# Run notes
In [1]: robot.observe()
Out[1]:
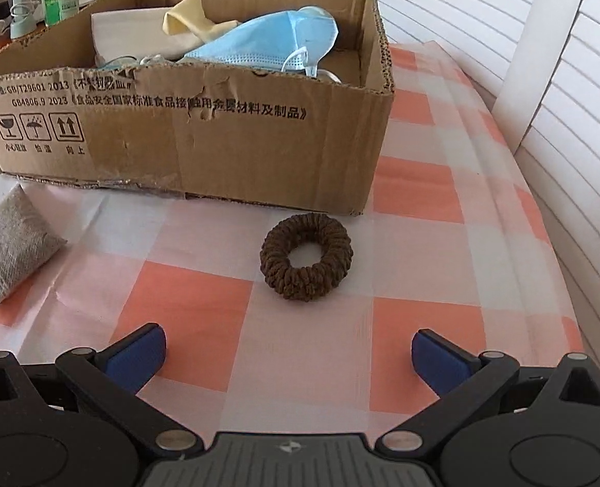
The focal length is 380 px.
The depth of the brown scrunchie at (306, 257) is 186 mm.
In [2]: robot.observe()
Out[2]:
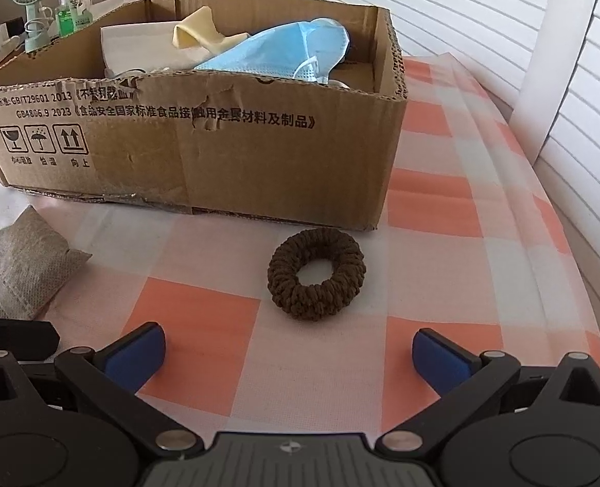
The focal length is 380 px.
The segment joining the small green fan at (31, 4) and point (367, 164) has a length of 834 mm.
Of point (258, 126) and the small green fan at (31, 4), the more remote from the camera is the small green fan at (31, 4).
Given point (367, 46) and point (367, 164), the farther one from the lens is point (367, 46).
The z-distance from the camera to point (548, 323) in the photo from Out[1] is 172 mm.
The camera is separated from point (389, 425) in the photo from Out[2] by 130 mm.
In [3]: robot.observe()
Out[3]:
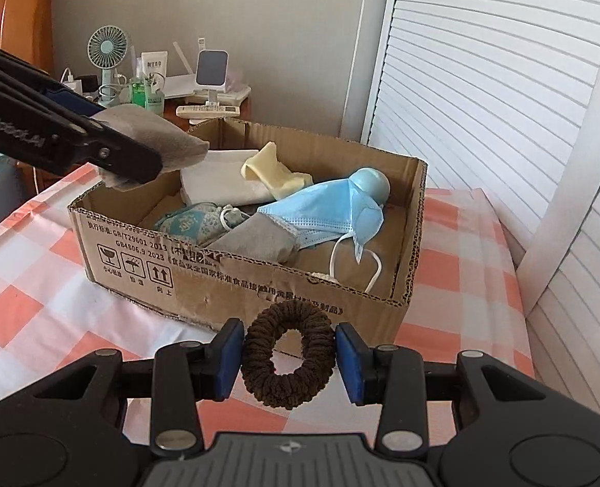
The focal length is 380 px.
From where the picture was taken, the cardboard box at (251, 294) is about 240 mm away.
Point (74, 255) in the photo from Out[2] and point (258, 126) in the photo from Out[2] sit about 113 mm from each other.
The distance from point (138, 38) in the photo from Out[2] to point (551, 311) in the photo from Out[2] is 365 mm.
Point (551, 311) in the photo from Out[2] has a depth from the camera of 166 mm.
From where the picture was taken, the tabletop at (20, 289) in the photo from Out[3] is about 282 mm away.
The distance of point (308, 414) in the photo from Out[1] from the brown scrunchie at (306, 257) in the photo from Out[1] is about 76 mm.
